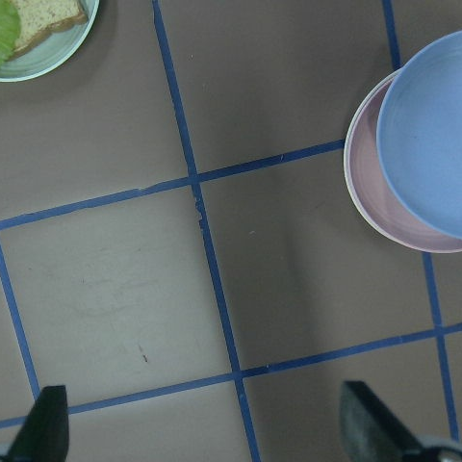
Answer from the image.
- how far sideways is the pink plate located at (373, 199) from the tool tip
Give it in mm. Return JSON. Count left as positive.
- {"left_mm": -214}
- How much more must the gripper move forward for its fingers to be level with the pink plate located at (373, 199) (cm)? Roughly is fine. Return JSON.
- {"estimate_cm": 34}
